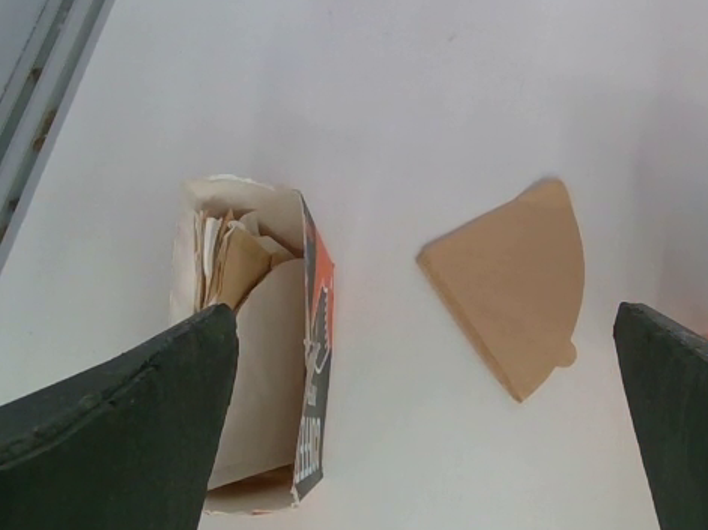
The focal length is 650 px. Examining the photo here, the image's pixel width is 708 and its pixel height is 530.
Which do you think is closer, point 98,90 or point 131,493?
point 131,493

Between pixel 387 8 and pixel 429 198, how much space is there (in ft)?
0.505

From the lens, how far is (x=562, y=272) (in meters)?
0.420

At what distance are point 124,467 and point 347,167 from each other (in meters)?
0.354

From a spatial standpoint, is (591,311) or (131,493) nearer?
(131,493)

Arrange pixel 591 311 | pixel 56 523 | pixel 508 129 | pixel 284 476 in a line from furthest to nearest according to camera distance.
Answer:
pixel 508 129, pixel 591 311, pixel 284 476, pixel 56 523

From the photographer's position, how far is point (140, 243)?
0.426 m

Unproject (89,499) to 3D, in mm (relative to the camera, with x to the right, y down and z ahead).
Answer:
(-35, 31, 92)

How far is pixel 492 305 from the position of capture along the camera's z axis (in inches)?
16.28

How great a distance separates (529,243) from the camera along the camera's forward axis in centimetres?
42.5

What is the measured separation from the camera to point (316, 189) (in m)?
0.436

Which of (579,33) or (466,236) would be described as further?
(579,33)

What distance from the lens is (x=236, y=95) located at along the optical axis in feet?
1.488

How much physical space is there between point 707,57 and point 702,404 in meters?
0.466

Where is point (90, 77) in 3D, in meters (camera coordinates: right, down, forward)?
(-0.177, -0.128, 0.456)

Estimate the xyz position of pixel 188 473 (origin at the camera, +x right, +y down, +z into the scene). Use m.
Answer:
(-0.030, 0.039, 0.125)

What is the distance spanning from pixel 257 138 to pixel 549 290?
0.724 ft

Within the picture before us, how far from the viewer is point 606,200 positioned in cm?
43.5

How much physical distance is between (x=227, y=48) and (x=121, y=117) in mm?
87

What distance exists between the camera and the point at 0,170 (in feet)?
1.545

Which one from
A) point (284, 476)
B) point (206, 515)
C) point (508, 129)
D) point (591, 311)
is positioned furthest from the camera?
point (508, 129)

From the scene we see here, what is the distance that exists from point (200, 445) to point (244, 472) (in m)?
0.162

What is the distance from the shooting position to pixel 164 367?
11.5cm
